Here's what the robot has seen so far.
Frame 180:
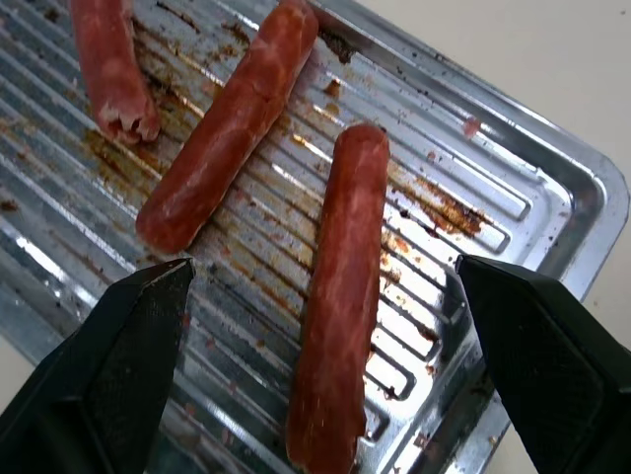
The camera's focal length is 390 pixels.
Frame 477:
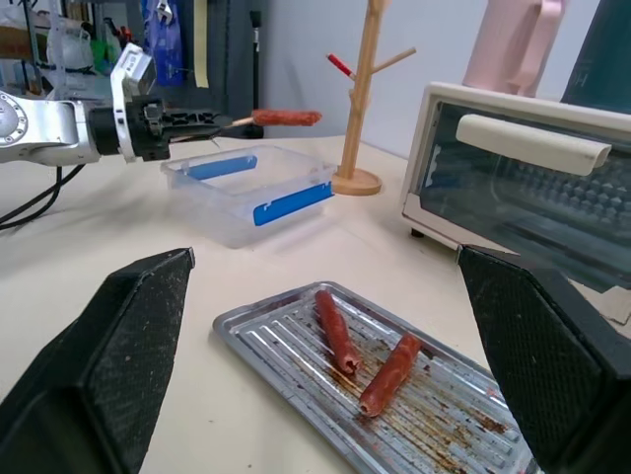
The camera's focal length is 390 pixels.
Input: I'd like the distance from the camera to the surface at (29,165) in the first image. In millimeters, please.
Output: 125 mm
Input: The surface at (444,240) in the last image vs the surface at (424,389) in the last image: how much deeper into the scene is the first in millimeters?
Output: 192 mm
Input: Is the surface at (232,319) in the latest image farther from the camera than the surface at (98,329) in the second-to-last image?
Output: Yes
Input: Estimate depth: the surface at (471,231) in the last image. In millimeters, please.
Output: 430 mm
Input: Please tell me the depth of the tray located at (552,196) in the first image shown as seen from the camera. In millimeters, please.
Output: 124 mm
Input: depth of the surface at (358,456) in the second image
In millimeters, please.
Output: 207 mm
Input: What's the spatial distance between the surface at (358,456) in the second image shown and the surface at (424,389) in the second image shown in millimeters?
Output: 69 mm
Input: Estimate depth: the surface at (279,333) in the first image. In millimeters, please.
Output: 110 mm
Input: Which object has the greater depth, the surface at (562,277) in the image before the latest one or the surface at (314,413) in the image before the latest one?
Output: The surface at (562,277) in the image before the latest one
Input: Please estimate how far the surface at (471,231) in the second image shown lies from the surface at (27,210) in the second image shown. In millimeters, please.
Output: 491 mm
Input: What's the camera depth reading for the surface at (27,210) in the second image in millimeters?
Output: 425 mm
